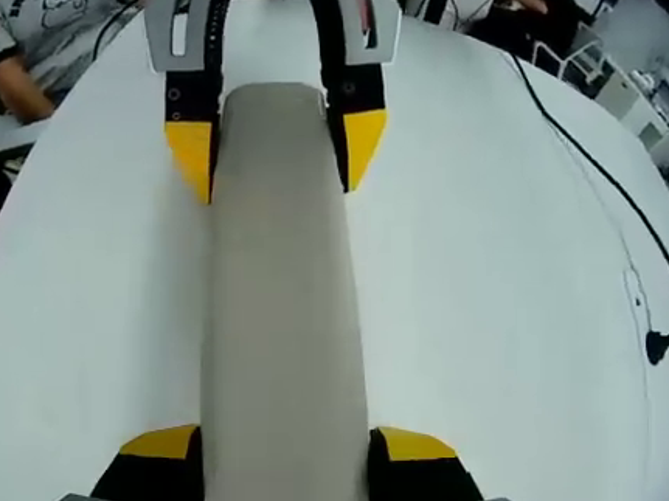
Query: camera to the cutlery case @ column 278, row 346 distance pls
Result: 3.8 in.
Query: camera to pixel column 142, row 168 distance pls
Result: 7.3 in.
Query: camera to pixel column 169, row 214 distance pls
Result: 6.8 in.
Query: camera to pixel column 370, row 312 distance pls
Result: 6.7 in.
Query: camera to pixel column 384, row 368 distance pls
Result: 6.1 in.
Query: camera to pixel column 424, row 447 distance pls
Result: 3.3 in.
